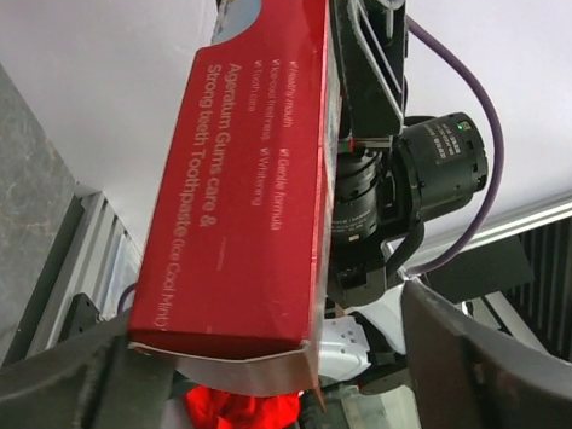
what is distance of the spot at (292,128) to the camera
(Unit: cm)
11.8 centimetres
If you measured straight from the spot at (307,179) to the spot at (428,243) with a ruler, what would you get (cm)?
73.9 centimetres
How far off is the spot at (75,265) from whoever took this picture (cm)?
54.3 centimetres
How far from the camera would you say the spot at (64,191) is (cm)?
58.3 centimetres
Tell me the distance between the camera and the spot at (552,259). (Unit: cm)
383.0 centimetres
